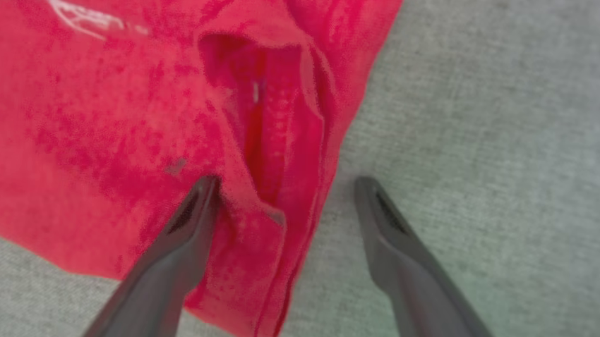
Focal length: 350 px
the spot at pixel (134,296)/the spot at pixel (468,130) closer to camera: the spot at pixel (134,296)
viewer distance to the spot at pixel (227,249): 0.097 m
the spot at pixel (37,258) depth from viewpoint: 0.109 m
range to the spot at pixel (394,279): 0.077 m
3D dist the spot at pixel (227,249) to the spot at pixel (134,296): 0.034 m
the spot at pixel (501,193) range from camera: 0.095 m
